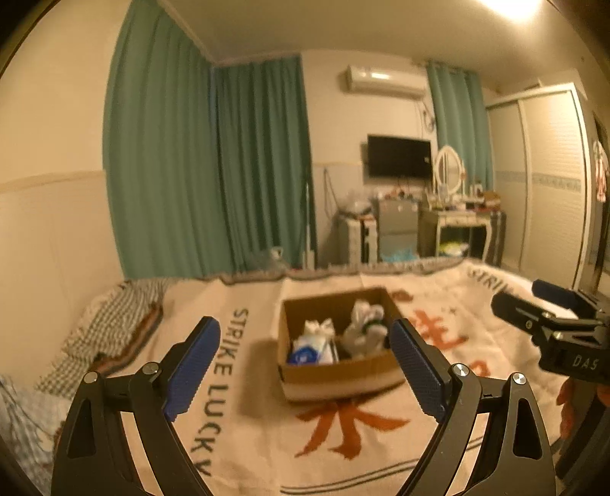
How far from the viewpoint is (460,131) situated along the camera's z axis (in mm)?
1945

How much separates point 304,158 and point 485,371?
2275 mm

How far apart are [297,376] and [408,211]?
1.968m

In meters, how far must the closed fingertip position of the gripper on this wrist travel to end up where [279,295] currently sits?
0.536

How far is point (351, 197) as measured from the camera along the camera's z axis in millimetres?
2186

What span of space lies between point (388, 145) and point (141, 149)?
83.00 inches

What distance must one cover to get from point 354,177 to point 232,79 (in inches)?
66.70

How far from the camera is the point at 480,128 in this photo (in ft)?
6.232

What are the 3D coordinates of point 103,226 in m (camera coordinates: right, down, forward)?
(-0.755, -0.117, 0.648)

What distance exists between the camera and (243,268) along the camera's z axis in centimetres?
249.7

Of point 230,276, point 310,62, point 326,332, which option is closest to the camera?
point 326,332

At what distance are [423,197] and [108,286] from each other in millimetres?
2600

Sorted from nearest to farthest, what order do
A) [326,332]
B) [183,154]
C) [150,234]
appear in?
[326,332], [150,234], [183,154]

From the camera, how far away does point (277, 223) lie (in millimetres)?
2377

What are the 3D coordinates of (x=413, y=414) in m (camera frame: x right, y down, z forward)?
(0.170, 0.243, 0.274)

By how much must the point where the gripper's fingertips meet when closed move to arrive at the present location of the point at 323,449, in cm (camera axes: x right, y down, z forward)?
(3.0, 24.5, 12.6)

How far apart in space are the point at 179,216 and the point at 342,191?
1.531 m

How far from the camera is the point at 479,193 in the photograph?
80.16 inches

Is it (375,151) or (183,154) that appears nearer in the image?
(183,154)

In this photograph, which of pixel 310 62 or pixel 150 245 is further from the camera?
pixel 310 62

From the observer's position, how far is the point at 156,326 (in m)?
0.559

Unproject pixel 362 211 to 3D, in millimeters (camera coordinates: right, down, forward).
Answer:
(518, -390, 1974)

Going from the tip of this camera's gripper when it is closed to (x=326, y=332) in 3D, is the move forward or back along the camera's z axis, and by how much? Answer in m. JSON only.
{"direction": "forward", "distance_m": 0.282}

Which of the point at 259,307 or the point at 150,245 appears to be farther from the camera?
the point at 150,245

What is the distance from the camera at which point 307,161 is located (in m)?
2.207

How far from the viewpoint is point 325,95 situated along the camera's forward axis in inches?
77.98

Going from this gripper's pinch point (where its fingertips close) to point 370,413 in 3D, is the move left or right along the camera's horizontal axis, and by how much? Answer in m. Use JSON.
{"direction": "right", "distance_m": 0.107}
